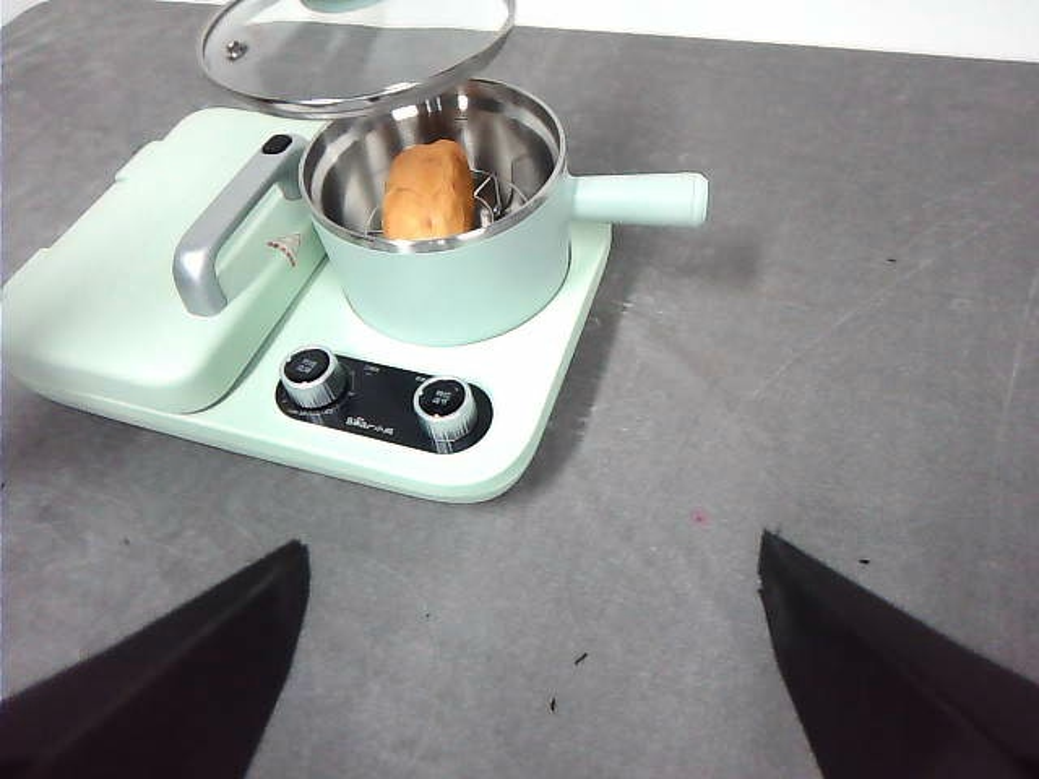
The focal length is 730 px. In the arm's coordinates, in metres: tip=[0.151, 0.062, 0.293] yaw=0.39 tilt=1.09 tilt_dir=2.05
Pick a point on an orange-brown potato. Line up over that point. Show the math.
Orange-brown potato: pixel (429, 189)
Going straight down, the gripper lands: below the image
Error right in the image ~ -0.078 m
Error up in the image ~ 0.294 m
Image right, in the arm's axes = (cos(yaw), sin(yaw)) = (cos(0.39), sin(0.39)) = (0.925, 0.380)
Image up, in the arm's axes = (-sin(yaw), cos(yaw)) = (-0.380, 0.925)
Move = error right * image right + error up * image up = -0.078 * (0.925, 0.380) + 0.294 * (-0.380, 0.925) = (-0.184, 0.242) m
Goal = tip + move = (0.151, 0.062) + (-0.184, 0.242) = (-0.033, 0.304) m
Length of the move = sqrt((-0.184)**2 + 0.242**2) = 0.304 m
Lined up already (within 0.02 m)? 0.304 >= 0.02, so no
